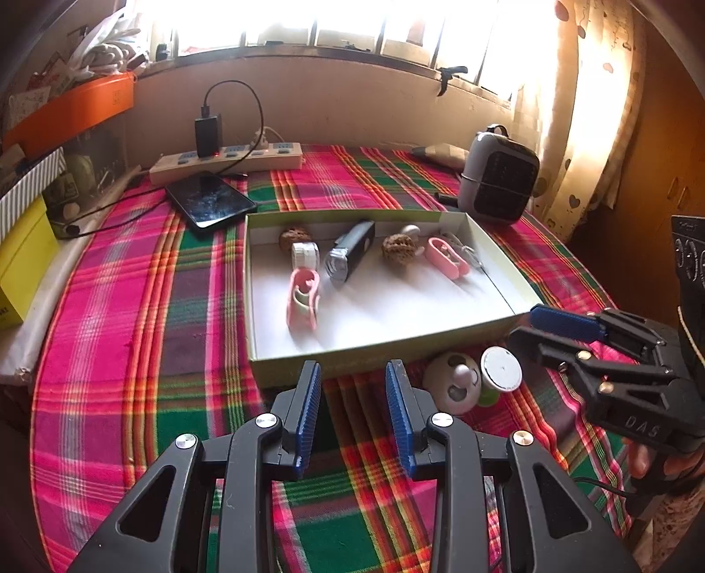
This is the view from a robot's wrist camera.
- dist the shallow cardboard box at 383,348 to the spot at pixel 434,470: 9.4 cm.
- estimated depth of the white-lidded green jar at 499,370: 15.7 cm.
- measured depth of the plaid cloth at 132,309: 17.5 cm.
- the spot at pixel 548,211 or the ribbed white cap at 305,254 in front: The ribbed white cap at 305,254.
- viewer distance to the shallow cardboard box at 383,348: 15.7 cm.
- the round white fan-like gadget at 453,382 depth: 16.2 cm.
